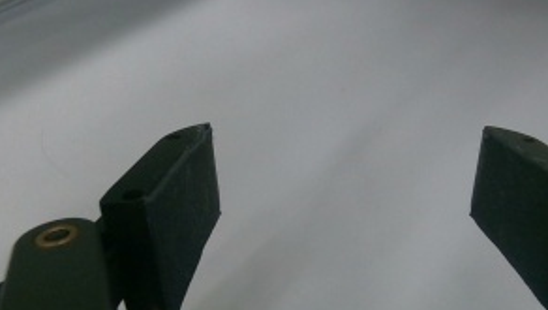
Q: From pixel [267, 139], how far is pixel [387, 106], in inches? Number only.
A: 2.2
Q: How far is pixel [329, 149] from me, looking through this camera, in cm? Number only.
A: 16.9
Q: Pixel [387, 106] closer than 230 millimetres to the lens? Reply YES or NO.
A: YES
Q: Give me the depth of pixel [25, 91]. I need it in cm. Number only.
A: 18.0
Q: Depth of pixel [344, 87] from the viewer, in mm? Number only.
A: 184
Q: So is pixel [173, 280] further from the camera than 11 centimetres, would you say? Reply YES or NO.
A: NO
